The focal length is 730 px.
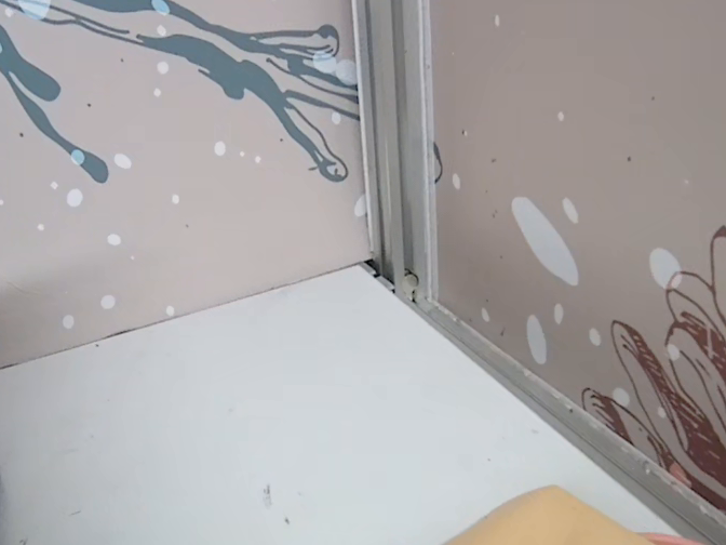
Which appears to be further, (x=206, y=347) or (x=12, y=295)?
(x=12, y=295)

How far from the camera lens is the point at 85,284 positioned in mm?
500

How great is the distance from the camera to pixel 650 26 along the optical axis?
0.339m

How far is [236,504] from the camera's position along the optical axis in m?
0.314

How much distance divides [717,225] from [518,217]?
0.143 meters

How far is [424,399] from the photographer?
37.5 centimetres

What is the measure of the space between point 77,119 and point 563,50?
30.2cm

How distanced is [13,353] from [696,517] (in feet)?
1.401

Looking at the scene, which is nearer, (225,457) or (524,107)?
(225,457)

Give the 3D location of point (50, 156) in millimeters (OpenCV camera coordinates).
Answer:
(-206, -69, 477)

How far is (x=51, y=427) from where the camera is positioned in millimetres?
376

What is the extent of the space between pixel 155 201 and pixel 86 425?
18.4cm

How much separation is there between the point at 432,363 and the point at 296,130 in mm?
221

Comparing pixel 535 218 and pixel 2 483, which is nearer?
pixel 2 483

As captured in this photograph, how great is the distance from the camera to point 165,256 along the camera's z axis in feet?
1.714

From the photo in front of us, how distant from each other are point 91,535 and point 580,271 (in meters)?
0.285

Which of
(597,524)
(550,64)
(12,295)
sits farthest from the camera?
(12,295)

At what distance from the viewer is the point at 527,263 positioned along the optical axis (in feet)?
1.505

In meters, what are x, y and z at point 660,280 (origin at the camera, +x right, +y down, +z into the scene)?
(0.143, 0.006, 0.363)

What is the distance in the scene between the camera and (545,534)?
0.251m

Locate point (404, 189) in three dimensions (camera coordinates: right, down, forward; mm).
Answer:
(29, -53, 551)

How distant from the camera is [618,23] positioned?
1.168ft

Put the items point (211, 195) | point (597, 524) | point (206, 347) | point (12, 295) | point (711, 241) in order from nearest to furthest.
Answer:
1. point (597, 524)
2. point (711, 241)
3. point (206, 347)
4. point (12, 295)
5. point (211, 195)
